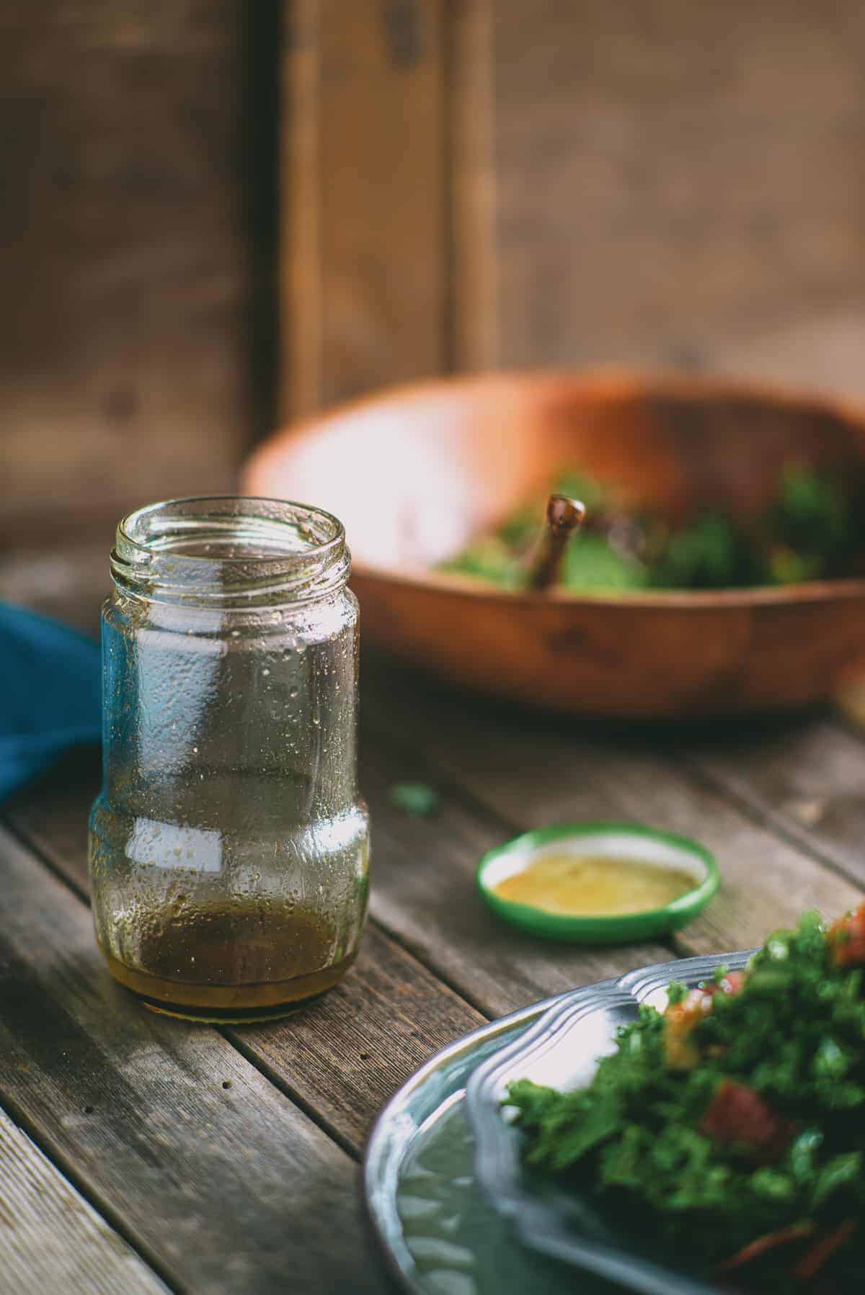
Query: Range to point [739, 879]?
Result: 68.3 cm
Query: Range to the green metal jar lid at [600, 848]?
Result: 68.1 cm
Query: Range to the glass jar at [230, 762]?
Result: 59.4 cm
